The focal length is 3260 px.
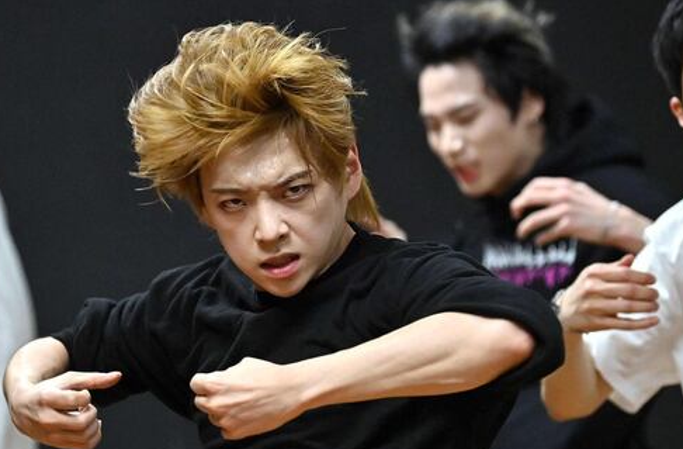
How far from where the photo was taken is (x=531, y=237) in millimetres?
6590

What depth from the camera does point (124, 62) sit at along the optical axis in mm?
8602

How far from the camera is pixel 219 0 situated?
28.0 feet

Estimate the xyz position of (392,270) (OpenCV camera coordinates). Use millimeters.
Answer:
(62, 56, 3955)

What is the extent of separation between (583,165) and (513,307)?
2.88 m

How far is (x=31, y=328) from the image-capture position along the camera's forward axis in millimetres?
7197

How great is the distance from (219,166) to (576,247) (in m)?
2.40

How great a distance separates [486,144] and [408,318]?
2.98 metres

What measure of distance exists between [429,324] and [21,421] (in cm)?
67

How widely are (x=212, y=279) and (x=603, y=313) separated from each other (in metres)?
0.65

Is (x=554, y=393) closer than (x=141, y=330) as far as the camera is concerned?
No

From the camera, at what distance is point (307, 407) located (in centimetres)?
358

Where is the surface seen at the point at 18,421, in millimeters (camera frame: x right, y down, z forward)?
(-403, 246, 4075)

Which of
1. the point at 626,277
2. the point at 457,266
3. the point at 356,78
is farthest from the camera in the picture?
the point at 356,78

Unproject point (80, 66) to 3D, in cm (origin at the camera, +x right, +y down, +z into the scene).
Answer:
(-69, -42, 865)

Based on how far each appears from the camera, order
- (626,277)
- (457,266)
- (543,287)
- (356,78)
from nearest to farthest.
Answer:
(457,266), (626,277), (543,287), (356,78)

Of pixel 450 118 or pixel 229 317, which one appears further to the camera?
pixel 450 118

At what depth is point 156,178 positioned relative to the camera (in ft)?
13.3

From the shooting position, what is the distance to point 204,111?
12.9 ft

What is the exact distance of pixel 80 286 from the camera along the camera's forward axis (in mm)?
8577

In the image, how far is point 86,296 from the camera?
8.54 metres

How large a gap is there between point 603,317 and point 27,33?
4.21 metres

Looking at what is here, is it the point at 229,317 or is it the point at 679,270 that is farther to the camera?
the point at 679,270
